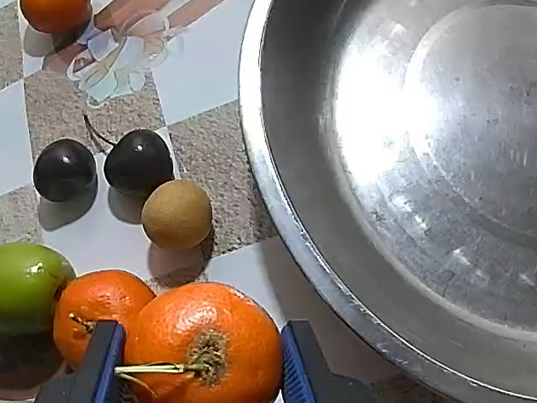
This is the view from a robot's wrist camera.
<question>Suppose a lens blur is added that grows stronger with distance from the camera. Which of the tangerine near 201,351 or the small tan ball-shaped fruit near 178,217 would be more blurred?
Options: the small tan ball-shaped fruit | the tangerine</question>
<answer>the small tan ball-shaped fruit</answer>
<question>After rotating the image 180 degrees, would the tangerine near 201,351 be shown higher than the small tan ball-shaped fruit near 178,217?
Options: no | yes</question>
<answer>yes</answer>
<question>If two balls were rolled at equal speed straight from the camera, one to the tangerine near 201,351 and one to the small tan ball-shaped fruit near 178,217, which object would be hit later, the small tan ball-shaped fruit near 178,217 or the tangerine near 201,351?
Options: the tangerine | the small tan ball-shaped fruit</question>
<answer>the small tan ball-shaped fruit</answer>
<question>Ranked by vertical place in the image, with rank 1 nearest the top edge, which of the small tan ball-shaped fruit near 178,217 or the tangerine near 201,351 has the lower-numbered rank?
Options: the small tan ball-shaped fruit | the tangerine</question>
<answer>the small tan ball-shaped fruit</answer>
